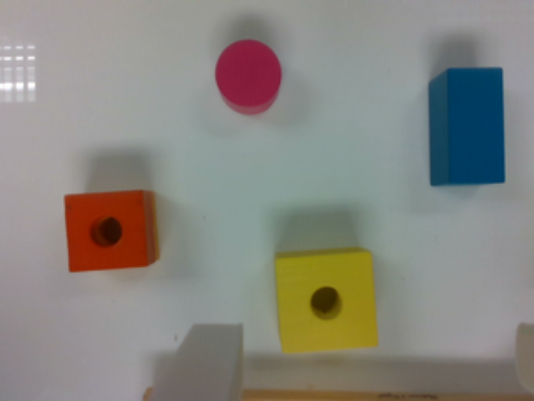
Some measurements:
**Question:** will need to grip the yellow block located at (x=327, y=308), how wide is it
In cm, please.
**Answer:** 4.8 centimeters.

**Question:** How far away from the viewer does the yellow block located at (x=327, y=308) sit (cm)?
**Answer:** 27.8 centimeters.

